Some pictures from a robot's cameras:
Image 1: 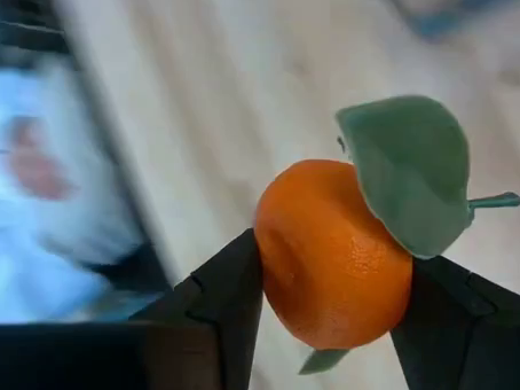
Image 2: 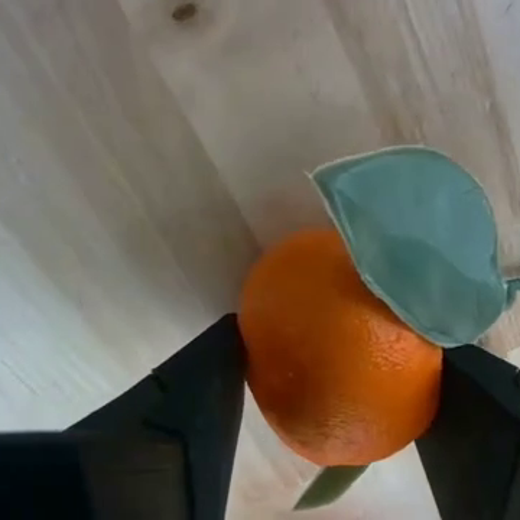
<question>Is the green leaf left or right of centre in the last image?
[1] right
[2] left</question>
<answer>1</answer>
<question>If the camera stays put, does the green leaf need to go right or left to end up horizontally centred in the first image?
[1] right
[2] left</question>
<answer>2</answer>
